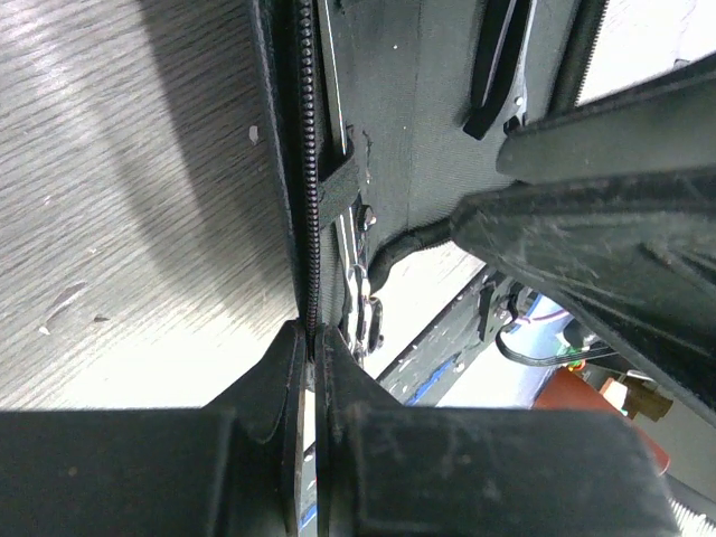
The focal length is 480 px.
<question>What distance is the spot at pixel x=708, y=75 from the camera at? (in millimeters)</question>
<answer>It's roughly 109mm from the lens.</answer>
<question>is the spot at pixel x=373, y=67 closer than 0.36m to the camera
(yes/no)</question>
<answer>yes</answer>
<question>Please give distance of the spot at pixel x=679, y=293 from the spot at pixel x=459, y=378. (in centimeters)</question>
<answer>approx 33.6cm</answer>
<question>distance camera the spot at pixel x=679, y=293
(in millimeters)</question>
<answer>Estimated at 101mm.</answer>
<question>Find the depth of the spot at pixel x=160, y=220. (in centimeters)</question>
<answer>I'd estimate 13.3cm.</answer>
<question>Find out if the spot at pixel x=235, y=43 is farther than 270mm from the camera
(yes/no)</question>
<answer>no</answer>
